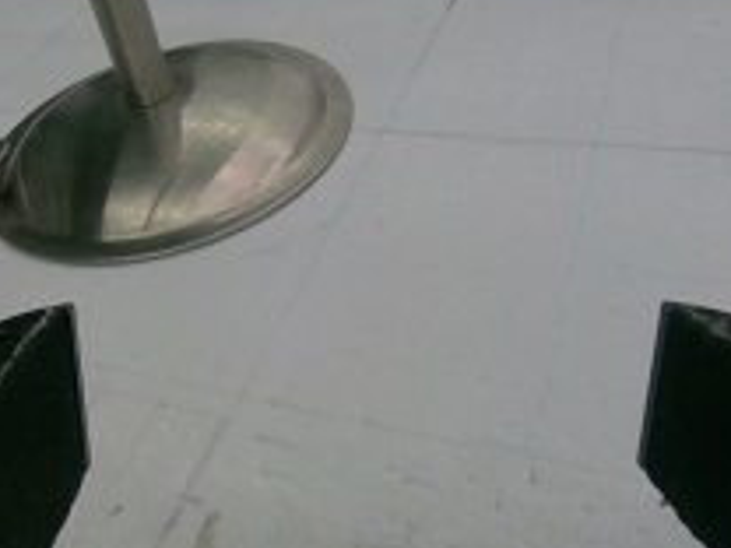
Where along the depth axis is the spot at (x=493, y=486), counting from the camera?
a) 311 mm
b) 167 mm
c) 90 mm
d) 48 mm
b

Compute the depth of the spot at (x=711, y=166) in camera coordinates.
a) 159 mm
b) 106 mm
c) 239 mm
c

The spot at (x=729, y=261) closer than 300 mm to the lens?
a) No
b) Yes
b

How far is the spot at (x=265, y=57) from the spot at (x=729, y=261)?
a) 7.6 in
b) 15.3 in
a

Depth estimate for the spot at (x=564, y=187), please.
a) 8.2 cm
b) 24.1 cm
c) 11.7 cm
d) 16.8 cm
b

